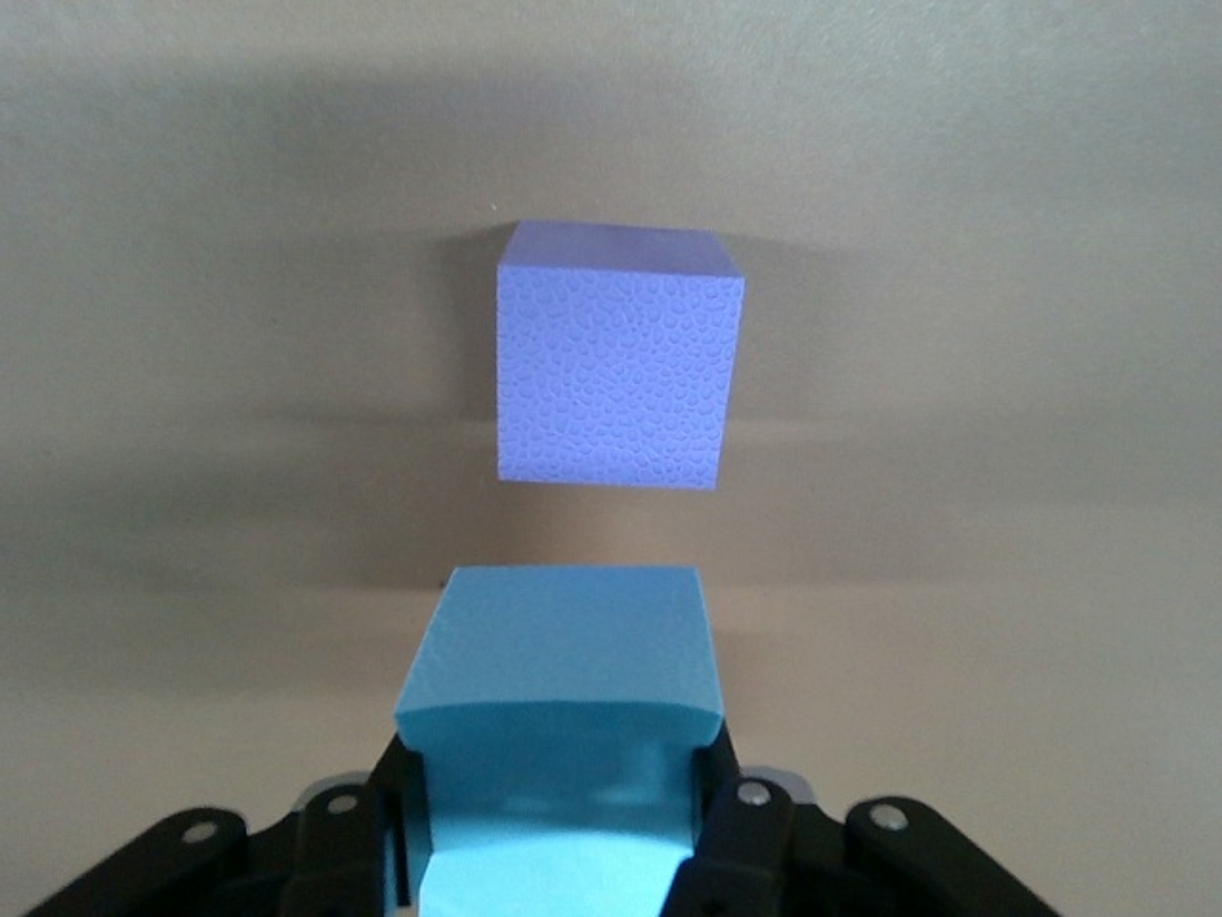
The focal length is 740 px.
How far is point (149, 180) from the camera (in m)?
0.22
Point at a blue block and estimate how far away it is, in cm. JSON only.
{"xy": [564, 660], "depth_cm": 14.5}
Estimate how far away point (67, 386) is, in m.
0.25
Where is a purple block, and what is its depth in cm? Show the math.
Position in the image: (615, 360)
Opposite edges: (497, 350), (733, 361)
Size in pixels = √((733 − 497)² + (361 − 350)²) = 236 px
Real size ≈ 5.9 cm
Distance = focal length × real size / size in pixels = 740 × 5.9 / 236 = 18.5 cm
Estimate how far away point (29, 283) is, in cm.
23.5
